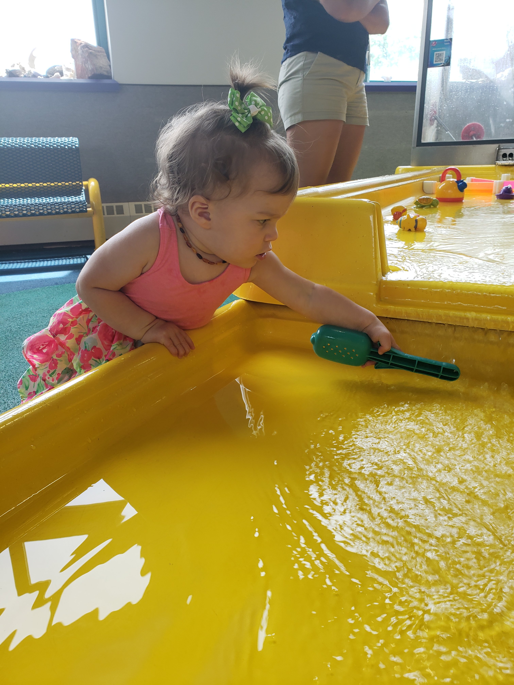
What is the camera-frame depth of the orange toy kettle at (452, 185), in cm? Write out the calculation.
Edges: (451, 166), (451, 202)
Real size across the view: about 13.3 cm
Size in pixels = 202 - 166 = 36 px
Focal length: about 470 px
Depth = focal length * real size / size in pixels = 470 * 13.3 / 36 = 173.6 cm
